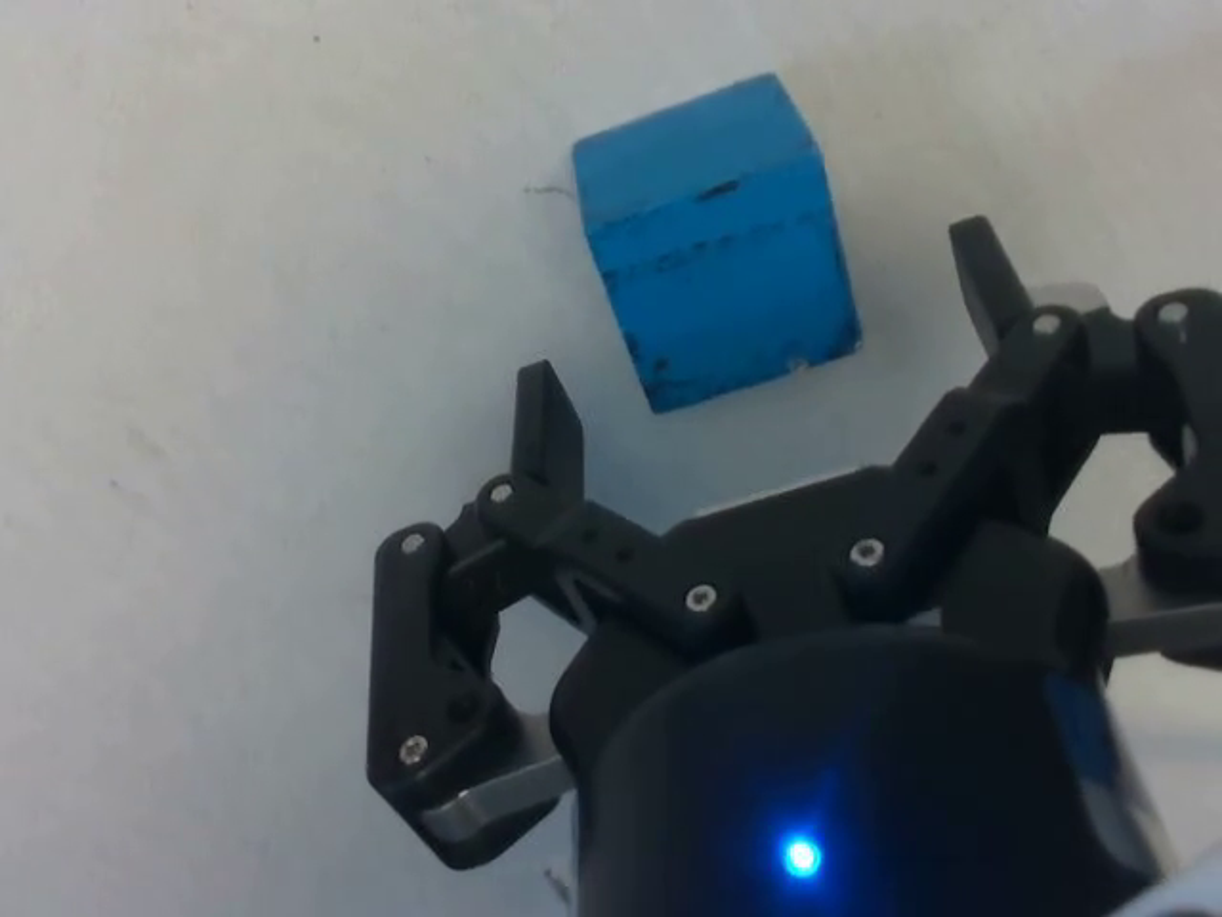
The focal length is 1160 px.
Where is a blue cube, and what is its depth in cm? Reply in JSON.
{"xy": [715, 237], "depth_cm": 23.7}
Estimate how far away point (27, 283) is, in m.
0.286
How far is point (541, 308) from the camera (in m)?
0.299
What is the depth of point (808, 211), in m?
0.234
